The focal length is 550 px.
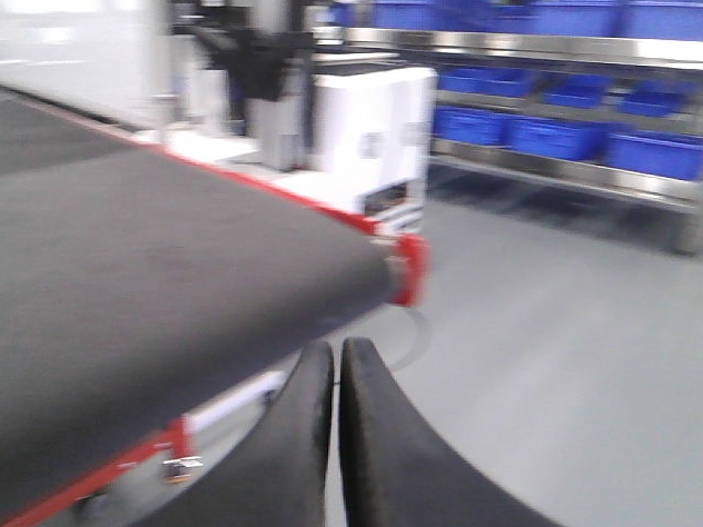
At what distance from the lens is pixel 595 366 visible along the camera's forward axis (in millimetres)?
1793

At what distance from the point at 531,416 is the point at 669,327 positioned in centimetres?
79.7

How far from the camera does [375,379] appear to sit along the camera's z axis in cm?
9.9

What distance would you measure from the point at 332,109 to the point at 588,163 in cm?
147.5

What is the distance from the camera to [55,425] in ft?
1.261

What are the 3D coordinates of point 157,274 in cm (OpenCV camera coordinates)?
(-19.6, 1.1, 55.5)

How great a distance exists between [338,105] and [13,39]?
0.905 meters

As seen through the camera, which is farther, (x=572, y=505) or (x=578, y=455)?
(x=578, y=455)

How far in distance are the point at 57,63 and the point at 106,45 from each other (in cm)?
28.8

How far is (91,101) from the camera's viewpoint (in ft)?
4.068

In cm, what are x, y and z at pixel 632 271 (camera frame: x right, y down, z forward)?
(121.3, 3.4, 242.7)

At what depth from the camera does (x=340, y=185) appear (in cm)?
174.2

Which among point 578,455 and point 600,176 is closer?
point 578,455

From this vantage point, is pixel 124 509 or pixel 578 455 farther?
pixel 578 455

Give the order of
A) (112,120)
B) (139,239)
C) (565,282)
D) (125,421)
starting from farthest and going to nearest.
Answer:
(565,282), (112,120), (139,239), (125,421)

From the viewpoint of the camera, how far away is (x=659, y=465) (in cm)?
141.9

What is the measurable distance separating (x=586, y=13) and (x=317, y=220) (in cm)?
233.5

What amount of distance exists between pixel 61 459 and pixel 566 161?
2645mm

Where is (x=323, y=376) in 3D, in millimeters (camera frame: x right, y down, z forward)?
(-5, 20, 98)

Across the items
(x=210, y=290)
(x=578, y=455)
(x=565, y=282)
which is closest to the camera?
(x=210, y=290)

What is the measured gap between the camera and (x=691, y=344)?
75.76 inches

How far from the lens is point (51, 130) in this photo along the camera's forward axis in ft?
3.668

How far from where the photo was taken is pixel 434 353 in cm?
182.5
